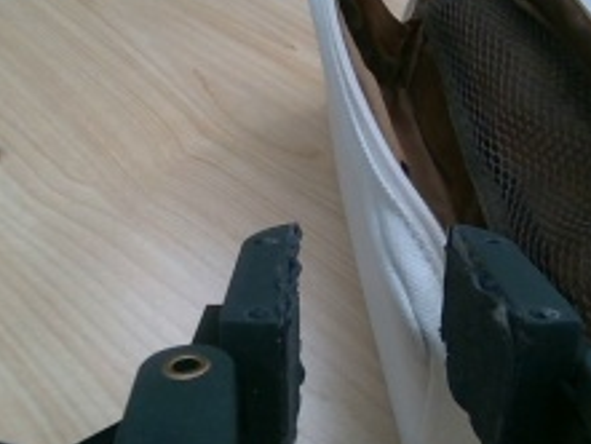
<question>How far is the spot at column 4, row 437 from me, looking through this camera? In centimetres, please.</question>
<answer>It's about 20.6 cm away.</answer>
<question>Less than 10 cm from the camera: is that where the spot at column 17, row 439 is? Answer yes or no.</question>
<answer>no</answer>
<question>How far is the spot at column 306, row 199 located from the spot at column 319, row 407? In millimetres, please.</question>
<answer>About 103 mm apart.</answer>
